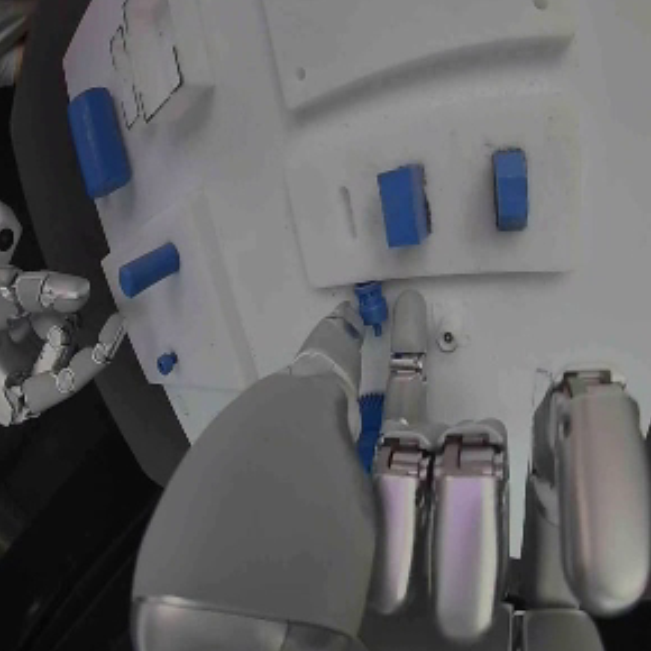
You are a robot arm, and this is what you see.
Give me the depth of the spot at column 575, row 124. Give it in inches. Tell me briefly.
The estimated depth of the spot at column 575, row 124 from the camera is 3.0in.

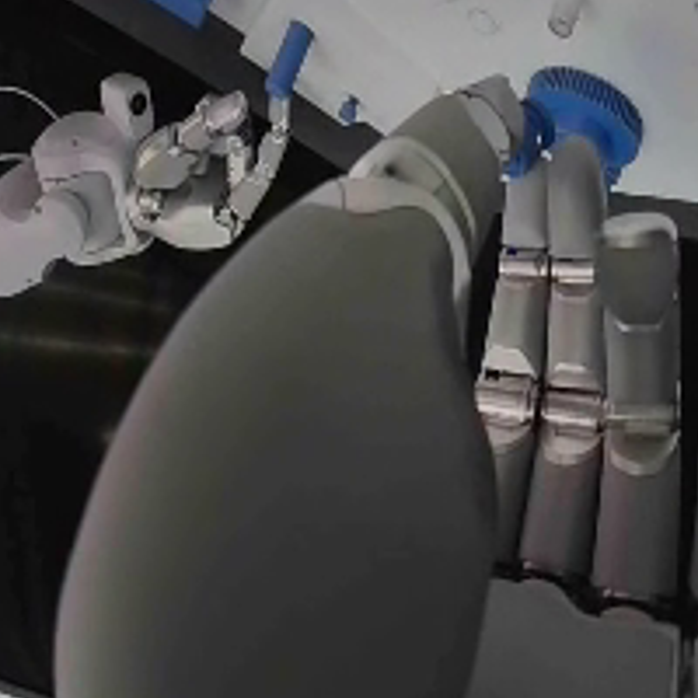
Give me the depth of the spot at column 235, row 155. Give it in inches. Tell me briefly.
The estimated depth of the spot at column 235, row 155 from the camera is 13.8in.

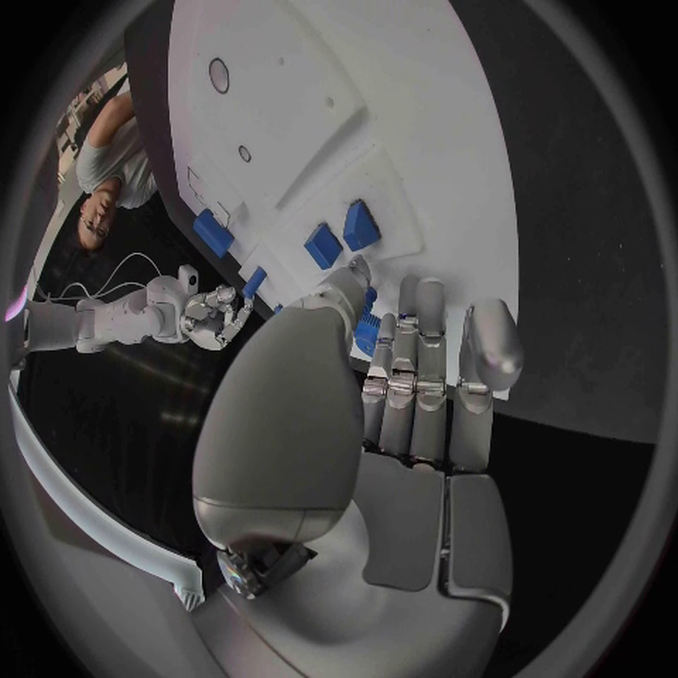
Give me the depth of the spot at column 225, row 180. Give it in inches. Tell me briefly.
The estimated depth of the spot at column 225, row 180 from the camera is 5.9in.

